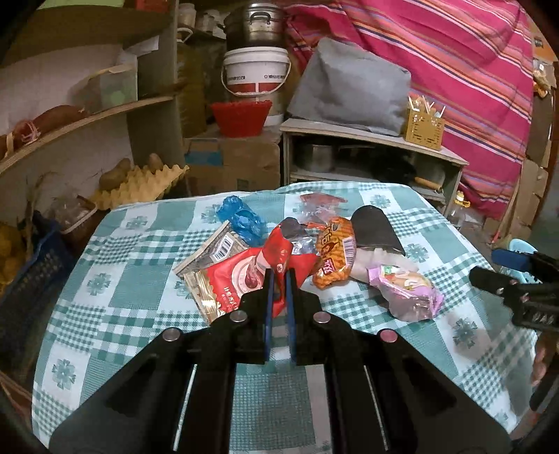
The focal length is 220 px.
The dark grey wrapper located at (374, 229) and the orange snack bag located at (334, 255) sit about 2.7 in from each other.
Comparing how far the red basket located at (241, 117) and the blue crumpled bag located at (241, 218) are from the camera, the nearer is the blue crumpled bag.
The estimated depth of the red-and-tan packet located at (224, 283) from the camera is 5.7 in.
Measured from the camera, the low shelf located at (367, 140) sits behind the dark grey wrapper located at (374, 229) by 15.5 in.
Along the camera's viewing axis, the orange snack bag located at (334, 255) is 9.7 in out.
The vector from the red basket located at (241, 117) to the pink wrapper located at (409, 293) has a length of 27.8 in.
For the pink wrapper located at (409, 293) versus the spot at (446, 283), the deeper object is the spot at (446, 283).
